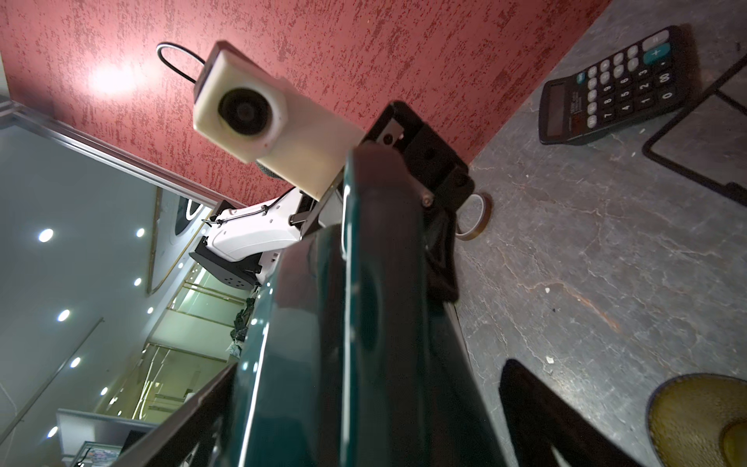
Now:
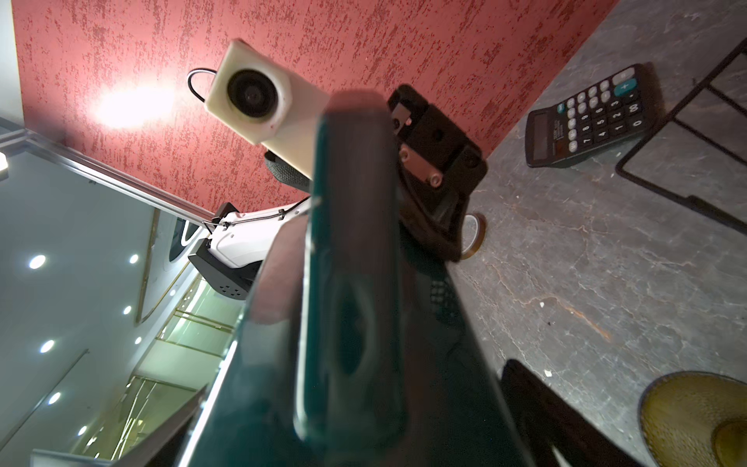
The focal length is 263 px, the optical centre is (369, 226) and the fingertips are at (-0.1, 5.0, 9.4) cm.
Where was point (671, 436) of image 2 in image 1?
[678, 434]
